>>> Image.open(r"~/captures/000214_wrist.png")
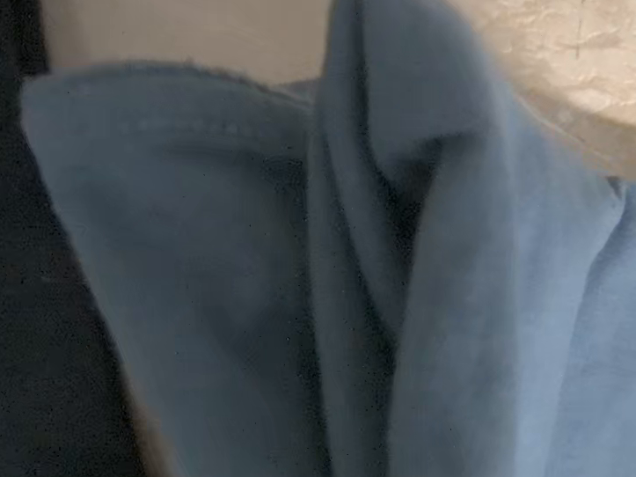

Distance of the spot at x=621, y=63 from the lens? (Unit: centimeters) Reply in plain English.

I'd say 19.1 centimetres.

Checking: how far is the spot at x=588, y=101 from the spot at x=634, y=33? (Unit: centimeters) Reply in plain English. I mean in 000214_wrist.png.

They're about 2.7 centimetres apart.

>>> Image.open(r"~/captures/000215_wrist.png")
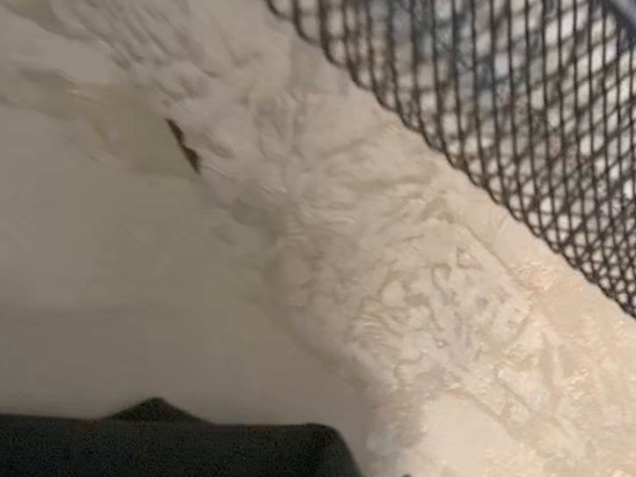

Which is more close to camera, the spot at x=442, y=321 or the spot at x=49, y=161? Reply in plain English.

That's the spot at x=49, y=161.

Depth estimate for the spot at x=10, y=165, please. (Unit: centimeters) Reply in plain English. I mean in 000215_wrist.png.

I'd estimate 15.4 centimetres.

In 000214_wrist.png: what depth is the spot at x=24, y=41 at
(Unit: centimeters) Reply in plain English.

16.3 centimetres.

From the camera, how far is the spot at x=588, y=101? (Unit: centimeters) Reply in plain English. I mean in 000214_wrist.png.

Close to 19.0 centimetres.

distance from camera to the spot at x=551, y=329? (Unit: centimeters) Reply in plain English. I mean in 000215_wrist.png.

Approximately 21.4 centimetres.

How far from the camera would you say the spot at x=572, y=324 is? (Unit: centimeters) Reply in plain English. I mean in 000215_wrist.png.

Its depth is about 21.9 centimetres.

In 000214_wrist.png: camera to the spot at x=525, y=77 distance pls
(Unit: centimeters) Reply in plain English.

18.7 centimetres.

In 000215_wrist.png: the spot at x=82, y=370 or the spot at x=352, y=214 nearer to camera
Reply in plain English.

The spot at x=82, y=370 is nearer the lens.

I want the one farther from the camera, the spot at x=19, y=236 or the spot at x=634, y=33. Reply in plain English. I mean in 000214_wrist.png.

The farther one is the spot at x=634, y=33.

